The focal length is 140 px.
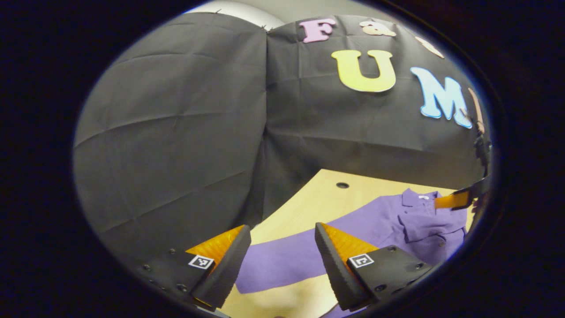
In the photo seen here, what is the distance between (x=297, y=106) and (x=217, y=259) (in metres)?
0.890

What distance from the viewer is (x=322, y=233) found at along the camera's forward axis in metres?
0.116

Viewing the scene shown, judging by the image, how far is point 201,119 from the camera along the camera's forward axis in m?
0.628

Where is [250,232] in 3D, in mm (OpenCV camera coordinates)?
(-80, 205, 315)

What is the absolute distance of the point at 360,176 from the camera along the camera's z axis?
0.671 m

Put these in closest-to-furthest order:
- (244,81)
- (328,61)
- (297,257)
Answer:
1. (297,257)
2. (328,61)
3. (244,81)

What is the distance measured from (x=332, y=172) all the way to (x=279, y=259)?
0.594m

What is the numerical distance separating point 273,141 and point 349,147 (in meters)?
0.521

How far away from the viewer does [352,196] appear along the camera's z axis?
0.480m

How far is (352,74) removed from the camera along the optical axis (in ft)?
1.828

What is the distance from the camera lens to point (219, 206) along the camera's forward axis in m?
0.779

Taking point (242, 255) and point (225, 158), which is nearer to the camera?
point (242, 255)

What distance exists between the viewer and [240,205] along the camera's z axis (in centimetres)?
91.2

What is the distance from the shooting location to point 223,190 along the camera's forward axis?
79.5 centimetres

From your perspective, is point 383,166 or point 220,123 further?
point 220,123

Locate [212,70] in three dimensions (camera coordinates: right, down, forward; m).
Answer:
(-0.405, -0.608, 0.583)

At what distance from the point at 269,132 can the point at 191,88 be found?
2.069 feet
